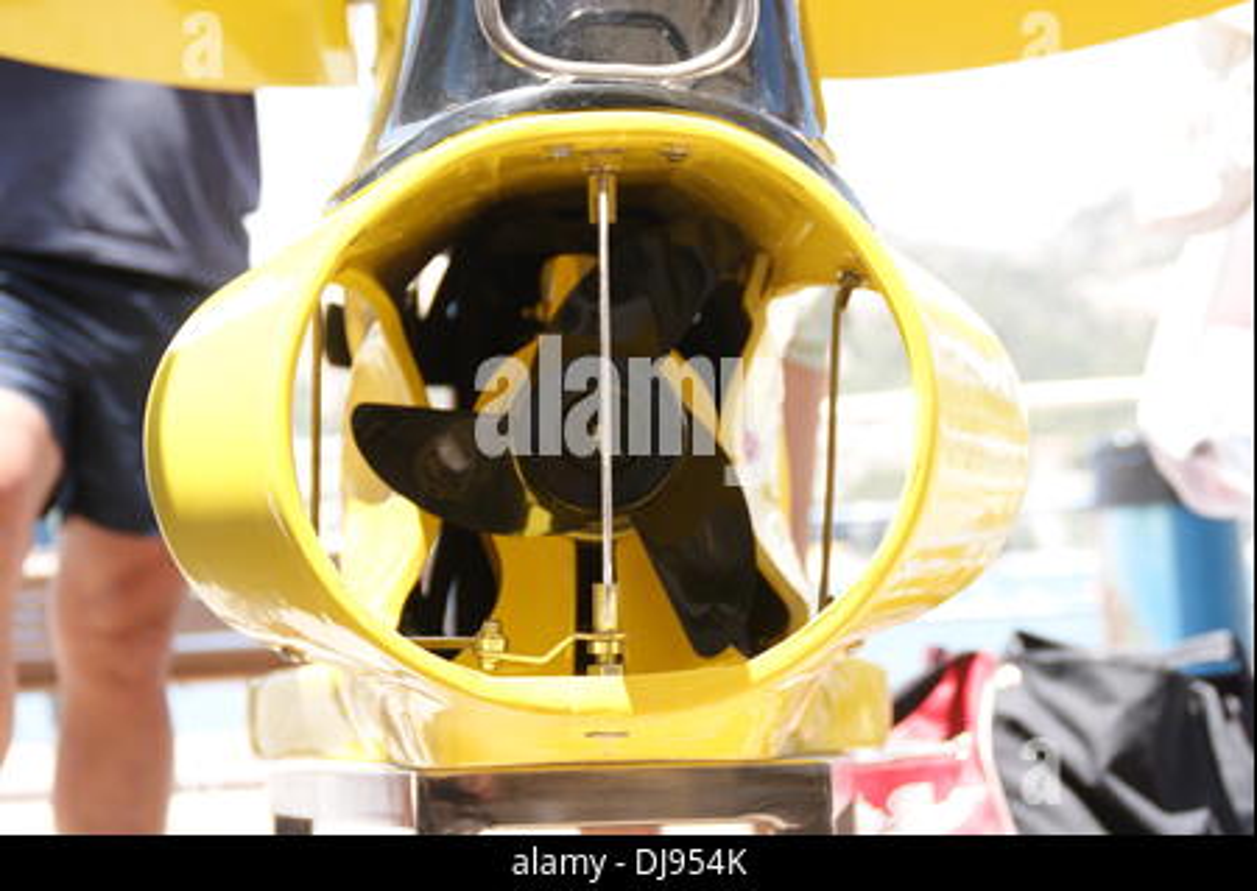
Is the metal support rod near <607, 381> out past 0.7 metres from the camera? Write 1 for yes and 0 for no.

1

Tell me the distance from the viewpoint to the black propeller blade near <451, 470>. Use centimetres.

183.1 centimetres

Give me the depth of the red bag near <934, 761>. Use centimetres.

264.4 centimetres

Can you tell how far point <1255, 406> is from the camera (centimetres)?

300.1 centimetres

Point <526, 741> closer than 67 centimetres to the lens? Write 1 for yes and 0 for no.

0

